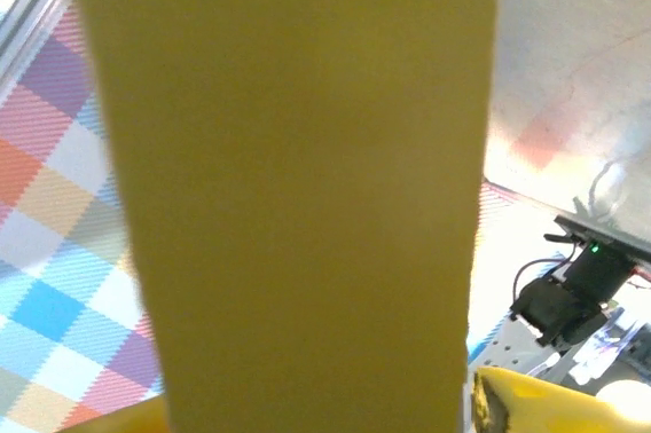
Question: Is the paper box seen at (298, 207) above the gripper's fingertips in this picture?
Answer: yes

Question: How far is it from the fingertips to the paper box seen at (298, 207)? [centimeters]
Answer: 5.5 cm

